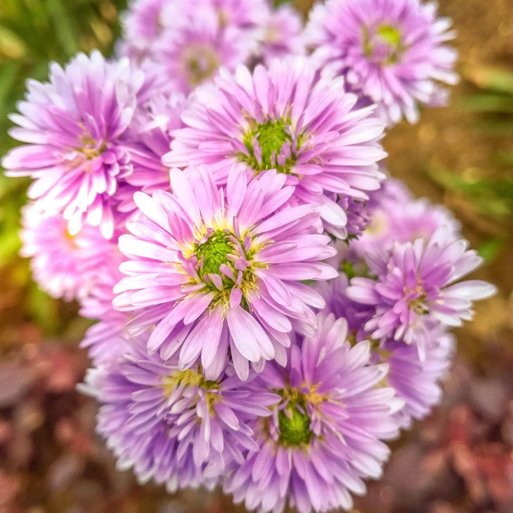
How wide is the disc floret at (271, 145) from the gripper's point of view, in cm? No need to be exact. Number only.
1
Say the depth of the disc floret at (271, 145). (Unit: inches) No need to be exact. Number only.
5
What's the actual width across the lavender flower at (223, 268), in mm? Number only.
36
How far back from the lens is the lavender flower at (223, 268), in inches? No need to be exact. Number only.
4
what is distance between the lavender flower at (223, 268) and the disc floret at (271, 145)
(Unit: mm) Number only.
26
